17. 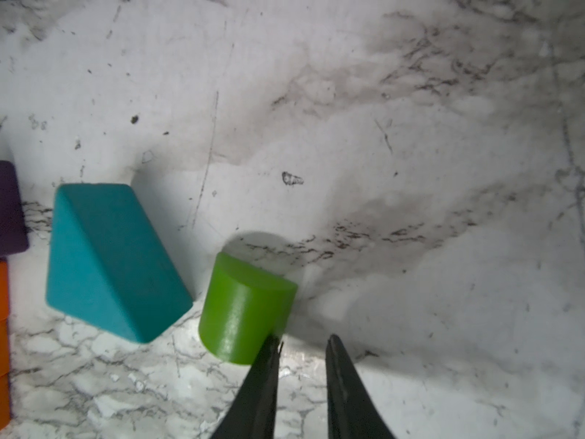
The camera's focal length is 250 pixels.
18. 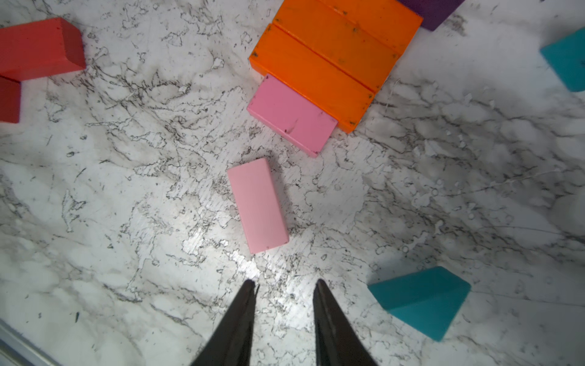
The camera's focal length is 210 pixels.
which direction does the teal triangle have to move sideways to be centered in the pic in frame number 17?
right
